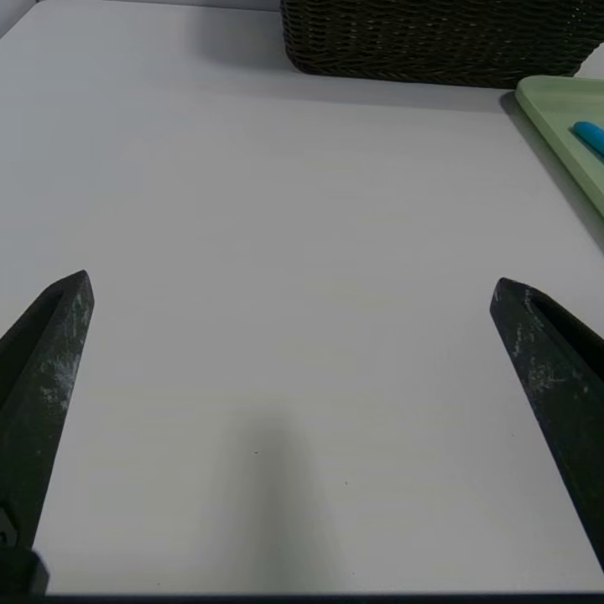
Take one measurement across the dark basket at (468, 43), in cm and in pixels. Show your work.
Actual size ≈ 23.8 cm
Edge pixels: (285, 44), (600, 44)
Size in pixels = 600 - 285 = 315 px
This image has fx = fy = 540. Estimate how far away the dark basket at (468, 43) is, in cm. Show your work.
Distance from the camera = focal length · actual size / size in pixels = 540 · 23.8 / 315 = 40.8 cm
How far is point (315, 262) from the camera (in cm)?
27.1
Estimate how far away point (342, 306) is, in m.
0.25
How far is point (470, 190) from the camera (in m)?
0.33
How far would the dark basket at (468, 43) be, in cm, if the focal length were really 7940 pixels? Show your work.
Distance from the camera = focal length · actual size / size in pixels = 7940 · 23.8 / 315 = 599.9 cm
